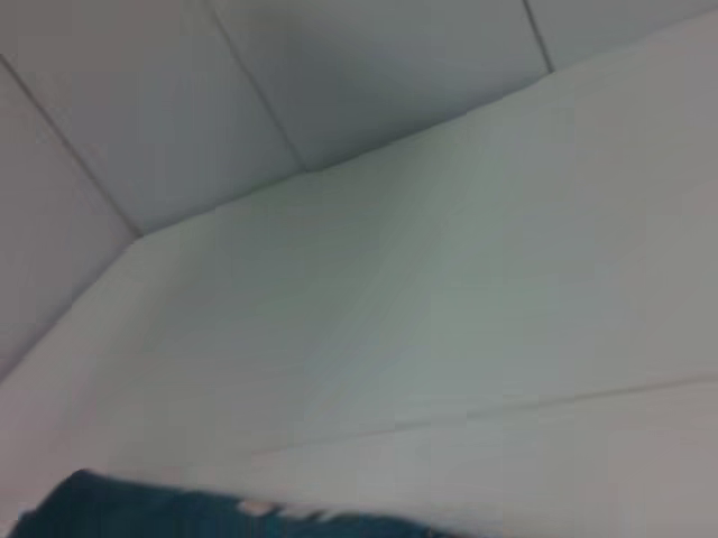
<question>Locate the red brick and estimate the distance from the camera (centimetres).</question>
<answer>No red brick in view</answer>
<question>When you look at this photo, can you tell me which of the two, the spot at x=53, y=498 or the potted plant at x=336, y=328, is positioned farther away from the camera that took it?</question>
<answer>No potted plant visible</answer>
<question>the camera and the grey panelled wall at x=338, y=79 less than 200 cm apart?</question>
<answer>Yes</answer>
